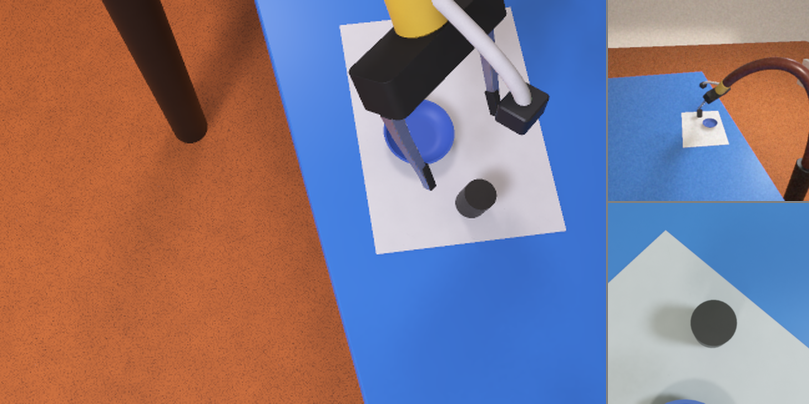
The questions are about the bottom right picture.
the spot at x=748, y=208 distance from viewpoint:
25.1 cm
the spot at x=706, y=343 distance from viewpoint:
16.9 cm
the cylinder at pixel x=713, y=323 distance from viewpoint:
17.3 cm
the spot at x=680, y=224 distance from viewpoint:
24.4 cm
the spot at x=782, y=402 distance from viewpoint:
19.8 cm
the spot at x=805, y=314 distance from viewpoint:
22.0 cm
